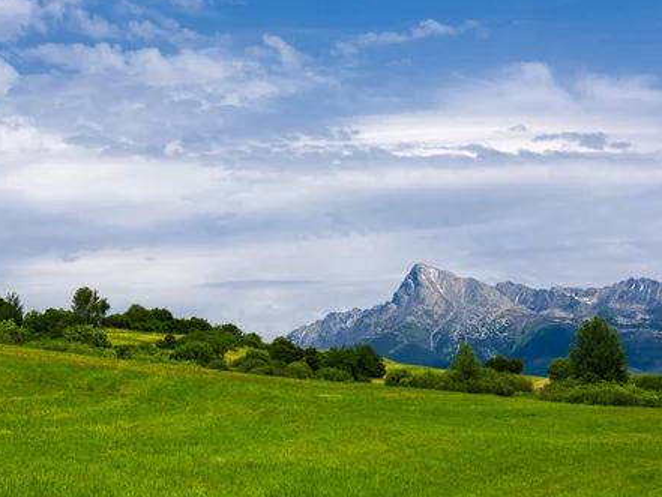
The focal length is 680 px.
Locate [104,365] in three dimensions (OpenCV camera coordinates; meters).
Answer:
(-22.73, 11.77, 66.96)

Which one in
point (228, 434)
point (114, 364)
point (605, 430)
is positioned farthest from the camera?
point (114, 364)

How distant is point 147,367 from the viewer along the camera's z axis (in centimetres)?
7427

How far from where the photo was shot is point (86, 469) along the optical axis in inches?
1022

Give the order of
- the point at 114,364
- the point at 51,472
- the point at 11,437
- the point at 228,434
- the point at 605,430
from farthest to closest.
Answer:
the point at 114,364 > the point at 605,430 > the point at 228,434 > the point at 11,437 > the point at 51,472

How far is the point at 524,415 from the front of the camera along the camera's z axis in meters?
66.3

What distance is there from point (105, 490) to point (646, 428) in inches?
1999

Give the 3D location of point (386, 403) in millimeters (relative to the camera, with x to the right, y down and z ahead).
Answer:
(5452, 15313, 67385)

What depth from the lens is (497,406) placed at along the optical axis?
72222mm

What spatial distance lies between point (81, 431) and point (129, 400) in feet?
53.5

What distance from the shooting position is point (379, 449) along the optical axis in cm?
3767

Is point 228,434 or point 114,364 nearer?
point 228,434

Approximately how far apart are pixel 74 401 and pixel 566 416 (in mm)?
44906

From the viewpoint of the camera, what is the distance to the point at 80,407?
153 feet

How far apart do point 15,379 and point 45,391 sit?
12.3 feet

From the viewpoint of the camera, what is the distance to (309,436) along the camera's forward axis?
41488mm

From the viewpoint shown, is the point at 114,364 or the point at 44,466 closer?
the point at 44,466

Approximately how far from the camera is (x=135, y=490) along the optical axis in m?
22.9

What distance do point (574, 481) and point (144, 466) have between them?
1991cm

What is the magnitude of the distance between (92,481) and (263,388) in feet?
142

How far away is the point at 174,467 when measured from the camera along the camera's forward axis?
2837 cm

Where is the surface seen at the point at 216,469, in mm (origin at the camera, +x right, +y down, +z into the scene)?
(-4873, 9420, 28717)

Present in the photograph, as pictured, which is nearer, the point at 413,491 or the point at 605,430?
the point at 413,491
